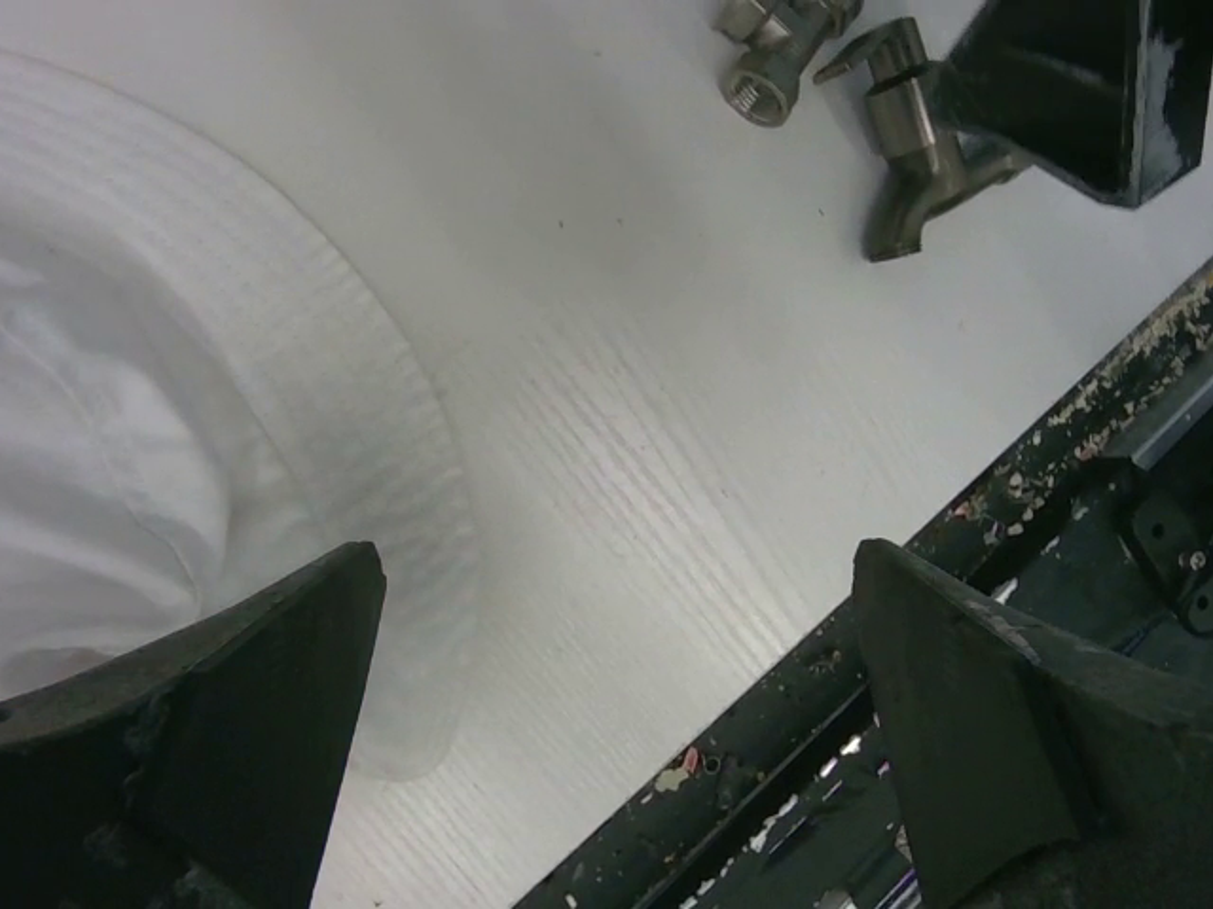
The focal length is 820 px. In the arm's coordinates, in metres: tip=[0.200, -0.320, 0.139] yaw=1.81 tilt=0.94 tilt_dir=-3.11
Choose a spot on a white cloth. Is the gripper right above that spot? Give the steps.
White cloth: at (126, 411)
Spot straight below the gripper: (515, 523)
Gap right in the image ≈ -0.100 m
Gap up in the image ≈ 0.032 m
Image right, in the arm's axes = (cos(yaw), sin(yaw)) = (cos(1.81), sin(1.81)) = (-0.237, 0.972)
Image up, in the arm's axes = (-sin(yaw), cos(yaw)) = (-0.972, -0.237)
Move = gap right * image right + gap up * image up = -0.100 * (-0.237, 0.972) + 0.032 * (-0.972, -0.237) = (-0.007, -0.105) m
New position = tip + move = (0.200, -0.320) + (-0.007, -0.105) = (0.193, -0.425) m
Distance to move = sqrt((-0.007)^2 + (-0.105)^2) = 0.105 m
Lined up (within 0.02 m)? 0.105 >= 0.02, so no
